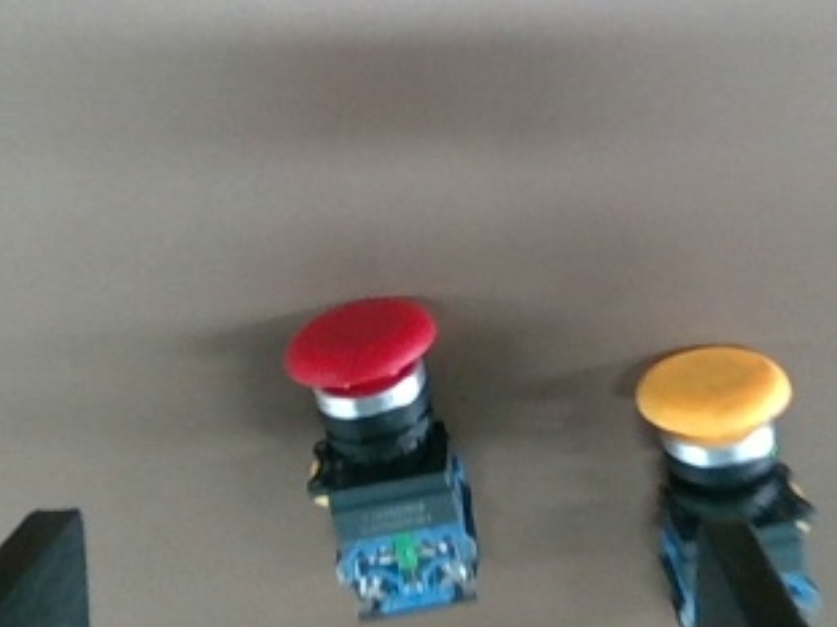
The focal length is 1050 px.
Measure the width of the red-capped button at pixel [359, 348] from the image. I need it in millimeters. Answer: 36 mm
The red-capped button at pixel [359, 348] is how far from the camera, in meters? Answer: 0.262 m
